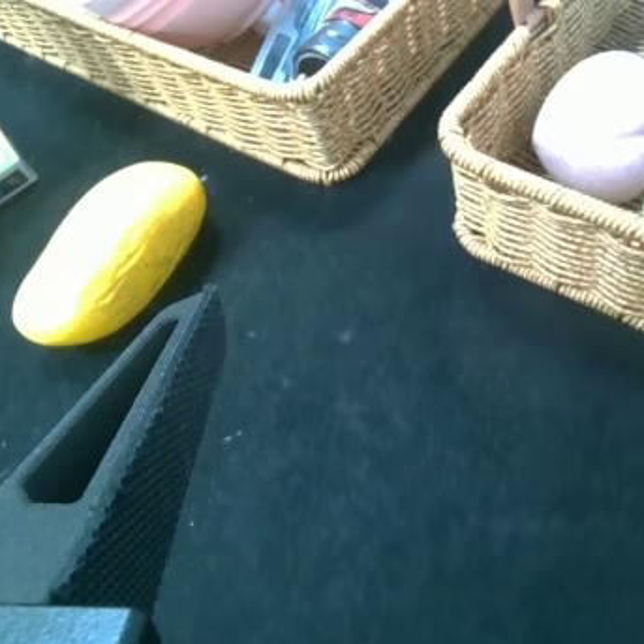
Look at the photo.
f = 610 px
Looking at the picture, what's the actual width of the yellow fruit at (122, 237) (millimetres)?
Approximately 58 millimetres

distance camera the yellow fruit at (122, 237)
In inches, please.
Approximately 12.1 inches

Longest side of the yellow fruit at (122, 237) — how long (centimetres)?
Approximately 11.5 centimetres

